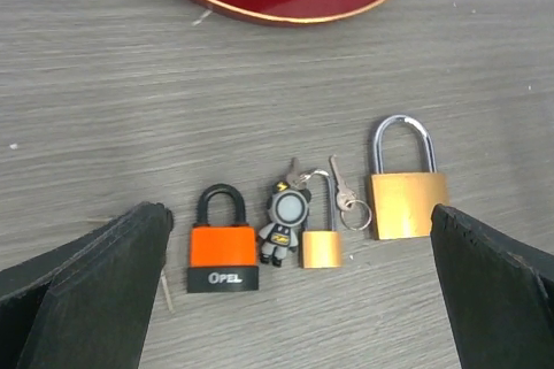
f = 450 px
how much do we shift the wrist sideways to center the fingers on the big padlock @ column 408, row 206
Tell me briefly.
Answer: Best guess: 79 millimetres right.
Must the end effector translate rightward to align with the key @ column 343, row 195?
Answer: Yes.
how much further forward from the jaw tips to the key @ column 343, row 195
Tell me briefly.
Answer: Roughly 119 millimetres.
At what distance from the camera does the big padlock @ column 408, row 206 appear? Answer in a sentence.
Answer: I'd say 344 millimetres.
